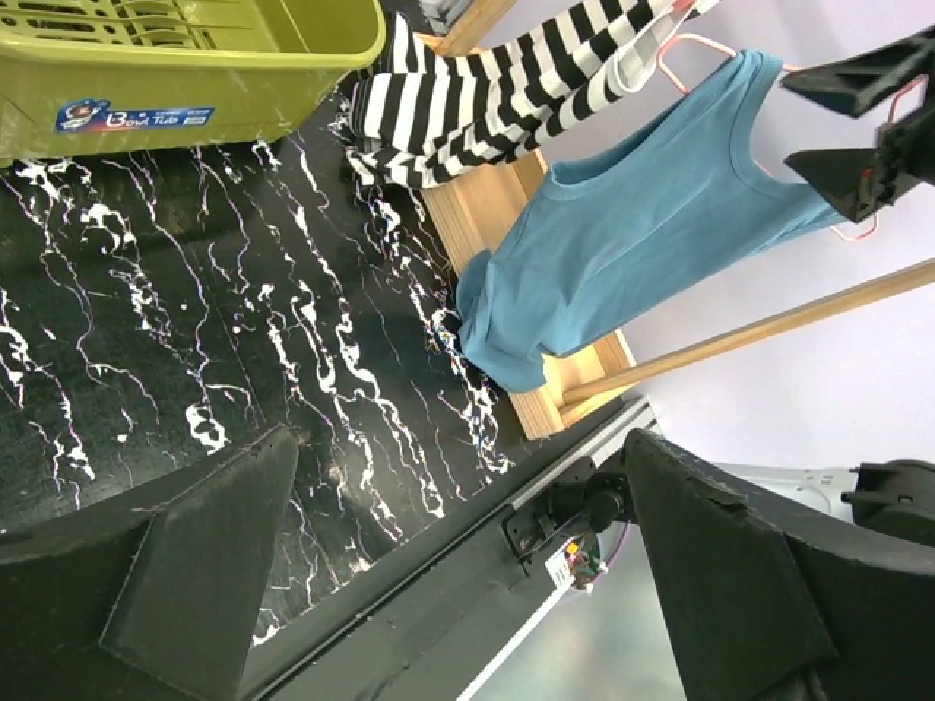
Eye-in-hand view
Question: Current distance from fingertips to the green plastic basket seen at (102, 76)?
Answer: 0.395 m

Question: Does the sticker seen at (85, 116) lie left or right of the jaws?
Answer: Left

Question: Determine if the end effector, advanced 0.5 m along its pointing direction, would still be short of the sticker seen at (85, 116).
Answer: No

